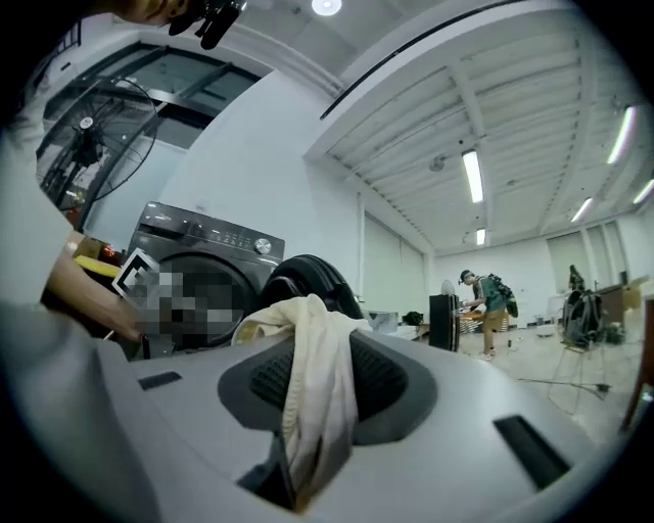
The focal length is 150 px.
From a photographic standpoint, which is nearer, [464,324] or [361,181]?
[361,181]

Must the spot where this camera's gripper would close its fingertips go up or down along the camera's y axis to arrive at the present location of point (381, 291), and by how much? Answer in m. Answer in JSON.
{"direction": "down", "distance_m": 0.620}

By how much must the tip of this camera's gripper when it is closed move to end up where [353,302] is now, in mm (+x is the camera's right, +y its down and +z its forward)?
(46, 24, 147)

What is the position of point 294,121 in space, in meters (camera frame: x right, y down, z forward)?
(-0.544, -2.104, 1.898)

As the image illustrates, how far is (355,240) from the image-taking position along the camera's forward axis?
90.83 inches

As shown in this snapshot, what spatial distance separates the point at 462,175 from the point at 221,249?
3353 millimetres

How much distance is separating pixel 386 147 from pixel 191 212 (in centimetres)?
236.6

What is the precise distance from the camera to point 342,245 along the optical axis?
2102mm

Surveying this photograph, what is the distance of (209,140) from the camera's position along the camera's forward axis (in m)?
1.104

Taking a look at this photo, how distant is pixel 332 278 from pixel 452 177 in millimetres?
3137

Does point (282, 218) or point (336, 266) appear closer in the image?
point (282, 218)

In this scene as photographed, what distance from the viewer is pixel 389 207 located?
10.250 feet

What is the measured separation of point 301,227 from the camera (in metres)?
1.702

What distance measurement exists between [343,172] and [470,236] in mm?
4377

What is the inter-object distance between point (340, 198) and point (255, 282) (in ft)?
6.587

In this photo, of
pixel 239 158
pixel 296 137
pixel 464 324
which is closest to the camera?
pixel 239 158

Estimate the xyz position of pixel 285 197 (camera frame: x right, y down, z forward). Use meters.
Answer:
(-0.494, -0.663, 1.620)

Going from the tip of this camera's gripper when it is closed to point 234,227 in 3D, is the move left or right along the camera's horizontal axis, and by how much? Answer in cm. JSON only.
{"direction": "left", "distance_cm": 36.7}

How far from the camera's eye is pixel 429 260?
4.827m

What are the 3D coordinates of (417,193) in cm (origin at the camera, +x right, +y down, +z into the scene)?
(172.4, -125.8, 269.3)

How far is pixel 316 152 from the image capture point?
1.810 m

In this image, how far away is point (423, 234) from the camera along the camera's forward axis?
424.7cm

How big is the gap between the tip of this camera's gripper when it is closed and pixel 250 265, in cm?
54.9

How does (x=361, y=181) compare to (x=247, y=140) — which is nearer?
(x=247, y=140)

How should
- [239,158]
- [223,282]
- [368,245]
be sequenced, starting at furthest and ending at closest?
[368,245] > [239,158] > [223,282]

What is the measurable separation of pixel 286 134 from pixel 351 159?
1.032 m

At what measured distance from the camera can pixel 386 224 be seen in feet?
11.311
